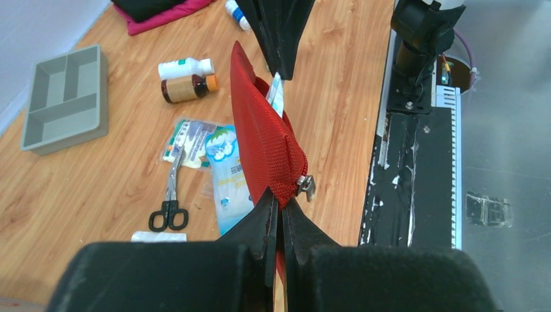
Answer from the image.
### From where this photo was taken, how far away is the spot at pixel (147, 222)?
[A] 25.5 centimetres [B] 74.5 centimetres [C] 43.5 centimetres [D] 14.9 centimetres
[C]

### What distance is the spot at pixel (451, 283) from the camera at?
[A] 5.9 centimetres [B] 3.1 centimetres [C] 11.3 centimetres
[B]

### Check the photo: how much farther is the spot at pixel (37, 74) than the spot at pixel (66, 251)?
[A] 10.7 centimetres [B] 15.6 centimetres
[B]

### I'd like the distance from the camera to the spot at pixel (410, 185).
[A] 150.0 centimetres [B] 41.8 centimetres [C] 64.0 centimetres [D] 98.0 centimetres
[B]

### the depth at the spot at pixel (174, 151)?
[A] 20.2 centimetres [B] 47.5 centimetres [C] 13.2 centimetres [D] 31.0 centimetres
[B]

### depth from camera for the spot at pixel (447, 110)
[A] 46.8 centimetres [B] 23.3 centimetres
[A]

